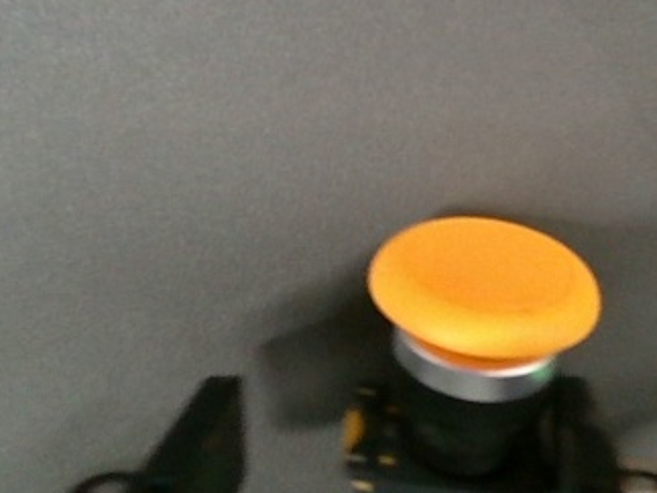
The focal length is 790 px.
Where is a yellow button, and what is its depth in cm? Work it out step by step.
Pixel: (491, 294)
Edge pixels: (371, 293), (599, 293)
Size in the image = 599 - 371 = 228 px
Physical size: about 3.8 cm
Distance from the camera = focal length * physical size / size in the image = 790 * 3.8 / 228 = 13.2 cm
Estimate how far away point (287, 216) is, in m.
0.153
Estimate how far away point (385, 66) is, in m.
0.145
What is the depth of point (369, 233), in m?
0.154
